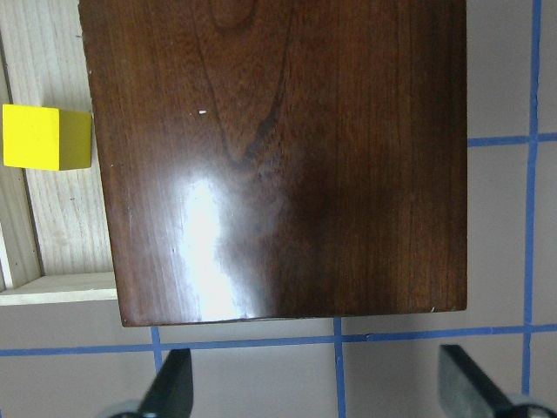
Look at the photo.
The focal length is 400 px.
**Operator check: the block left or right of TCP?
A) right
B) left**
B

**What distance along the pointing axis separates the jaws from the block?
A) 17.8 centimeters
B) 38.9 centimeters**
A

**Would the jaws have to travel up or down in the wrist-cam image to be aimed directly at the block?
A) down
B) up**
B

